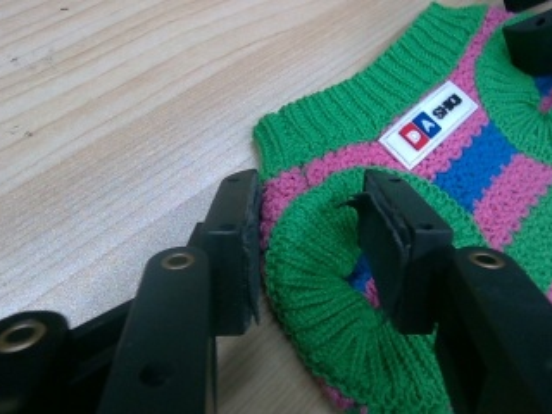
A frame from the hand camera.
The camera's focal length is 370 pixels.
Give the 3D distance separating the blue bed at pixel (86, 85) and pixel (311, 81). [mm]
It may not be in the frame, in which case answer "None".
None
Locate a green ribbed armhole with one point. It may not be in the frame, in which case answer "None".
(307, 278)
Estimate the distance from the camera to pixel (352, 356). [mm]
85
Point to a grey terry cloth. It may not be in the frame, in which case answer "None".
None
